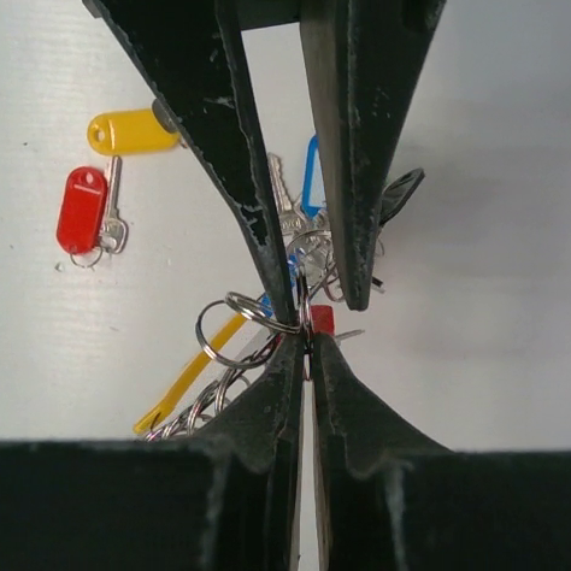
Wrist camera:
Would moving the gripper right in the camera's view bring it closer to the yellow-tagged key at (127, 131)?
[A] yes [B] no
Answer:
[B] no
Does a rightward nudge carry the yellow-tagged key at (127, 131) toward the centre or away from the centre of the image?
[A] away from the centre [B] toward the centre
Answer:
[B] toward the centre
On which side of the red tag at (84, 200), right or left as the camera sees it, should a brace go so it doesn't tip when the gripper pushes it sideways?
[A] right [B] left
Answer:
[B] left
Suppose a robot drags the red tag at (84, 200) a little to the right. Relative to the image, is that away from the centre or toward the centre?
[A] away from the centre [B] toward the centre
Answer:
[B] toward the centre
